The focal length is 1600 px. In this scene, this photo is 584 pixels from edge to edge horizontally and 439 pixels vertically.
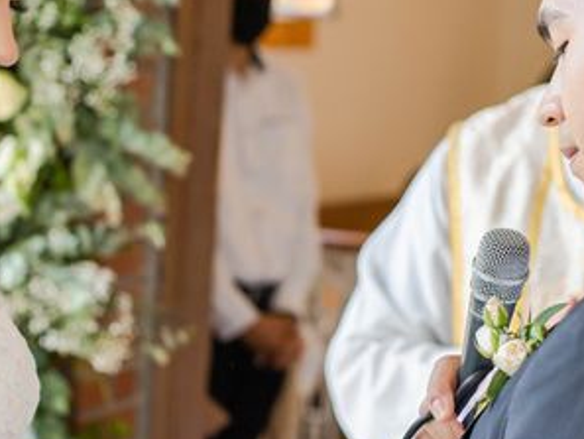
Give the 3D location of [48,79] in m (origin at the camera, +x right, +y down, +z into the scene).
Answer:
(-0.45, -0.26, 2.94)

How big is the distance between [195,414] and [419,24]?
470 cm

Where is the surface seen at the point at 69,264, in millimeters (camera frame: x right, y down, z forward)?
(-424, 86, 3038)

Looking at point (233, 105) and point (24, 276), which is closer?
point (24, 276)

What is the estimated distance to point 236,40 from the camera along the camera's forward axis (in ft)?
14.7

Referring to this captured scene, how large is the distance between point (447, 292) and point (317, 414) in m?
3.39

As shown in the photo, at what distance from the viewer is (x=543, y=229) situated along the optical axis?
8.40ft

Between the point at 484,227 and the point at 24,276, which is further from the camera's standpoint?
the point at 24,276

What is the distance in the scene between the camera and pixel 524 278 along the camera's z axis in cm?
148

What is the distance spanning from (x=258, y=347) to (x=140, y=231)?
3.75ft

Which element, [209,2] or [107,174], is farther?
[209,2]

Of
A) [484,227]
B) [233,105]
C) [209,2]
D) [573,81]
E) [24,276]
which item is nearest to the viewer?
[573,81]

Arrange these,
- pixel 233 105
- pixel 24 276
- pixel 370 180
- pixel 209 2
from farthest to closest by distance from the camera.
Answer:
pixel 370 180 → pixel 233 105 → pixel 209 2 → pixel 24 276

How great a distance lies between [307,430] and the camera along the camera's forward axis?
593cm

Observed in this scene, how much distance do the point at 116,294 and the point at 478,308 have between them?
5.88 ft

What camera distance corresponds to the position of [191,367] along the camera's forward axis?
368 cm

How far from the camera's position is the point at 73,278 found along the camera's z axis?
9.77 feet

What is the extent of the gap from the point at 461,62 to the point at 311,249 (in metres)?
4.27

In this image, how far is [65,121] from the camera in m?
2.94

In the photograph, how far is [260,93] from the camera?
453cm

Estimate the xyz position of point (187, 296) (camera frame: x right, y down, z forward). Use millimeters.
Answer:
(-238, 175, 3658)

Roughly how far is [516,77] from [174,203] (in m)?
5.51

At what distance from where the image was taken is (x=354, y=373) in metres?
2.57
